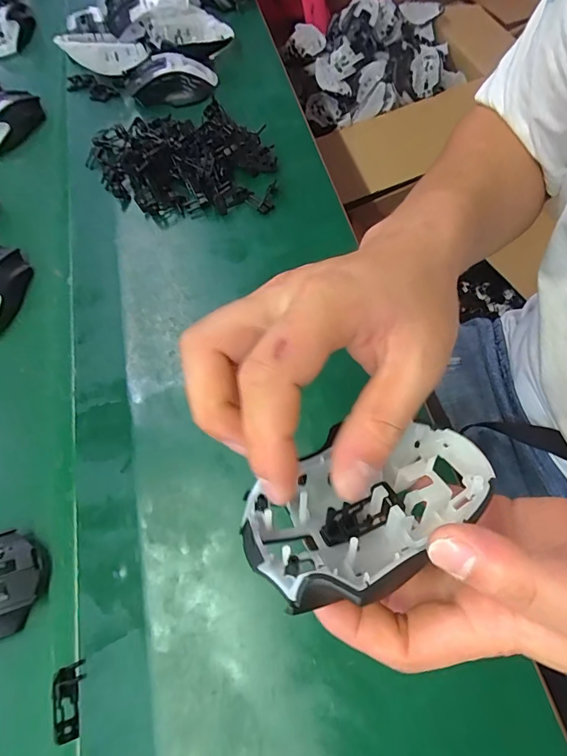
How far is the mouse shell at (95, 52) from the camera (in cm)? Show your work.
Edge pixels: (53, 37), (141, 63)
True size: about 12.1 cm
Apparent size = sqrt((141 - 53)^2 + (63 - 37)^2) = 92 px
Focal length: about 420 px
Depth = focal length * true size / apparent size = 420 * 12.1 / 92 = 55.2 cm
